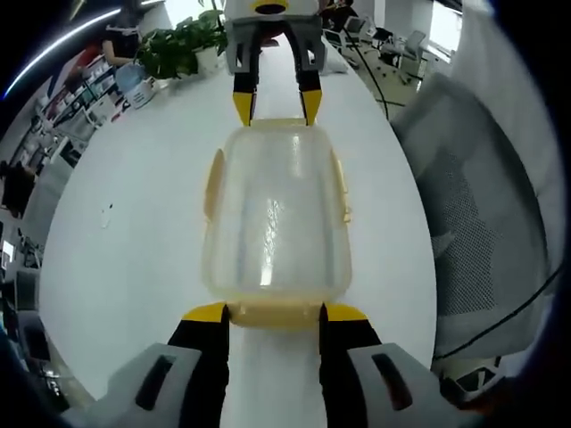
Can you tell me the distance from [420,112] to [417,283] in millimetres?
311

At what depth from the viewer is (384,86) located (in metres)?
1.820

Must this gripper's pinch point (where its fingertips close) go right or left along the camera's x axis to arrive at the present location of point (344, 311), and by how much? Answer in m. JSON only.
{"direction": "right", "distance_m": 0.039}

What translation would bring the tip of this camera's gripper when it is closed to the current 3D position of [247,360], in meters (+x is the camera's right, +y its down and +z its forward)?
(-0.036, 0.114, 0.042)

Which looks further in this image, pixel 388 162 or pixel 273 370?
pixel 388 162

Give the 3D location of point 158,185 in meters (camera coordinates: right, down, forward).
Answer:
(-0.225, -0.055, 0.288)

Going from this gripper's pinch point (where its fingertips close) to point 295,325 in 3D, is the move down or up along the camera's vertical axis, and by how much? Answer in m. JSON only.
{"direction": "down", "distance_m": 0.021}

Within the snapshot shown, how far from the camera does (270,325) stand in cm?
10.9

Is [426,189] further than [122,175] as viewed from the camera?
No

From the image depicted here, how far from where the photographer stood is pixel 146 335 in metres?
0.177

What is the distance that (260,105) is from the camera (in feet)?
1.183

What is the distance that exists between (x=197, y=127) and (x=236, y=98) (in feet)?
0.786

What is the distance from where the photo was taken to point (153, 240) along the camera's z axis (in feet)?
0.792

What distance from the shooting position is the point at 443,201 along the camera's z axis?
0.231 meters

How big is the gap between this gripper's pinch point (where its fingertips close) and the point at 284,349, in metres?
0.107

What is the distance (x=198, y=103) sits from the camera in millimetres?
406

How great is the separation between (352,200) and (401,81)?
3258 millimetres

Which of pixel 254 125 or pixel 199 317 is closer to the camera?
pixel 199 317

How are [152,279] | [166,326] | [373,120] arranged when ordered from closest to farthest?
1. [166,326]
2. [152,279]
3. [373,120]

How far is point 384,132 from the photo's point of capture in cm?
30.3

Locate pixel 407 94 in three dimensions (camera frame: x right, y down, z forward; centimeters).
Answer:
(172.4, -166.4, 175.6)

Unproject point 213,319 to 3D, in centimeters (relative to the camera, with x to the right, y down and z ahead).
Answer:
(-3.7, 5.6, 8.6)

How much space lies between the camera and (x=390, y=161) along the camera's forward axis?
26.9 cm

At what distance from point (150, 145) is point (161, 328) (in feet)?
1.296

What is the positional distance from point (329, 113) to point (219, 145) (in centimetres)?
22.3

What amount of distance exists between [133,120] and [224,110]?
0.426 m

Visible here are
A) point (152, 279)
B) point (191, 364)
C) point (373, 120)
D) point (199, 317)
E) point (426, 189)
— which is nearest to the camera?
point (191, 364)
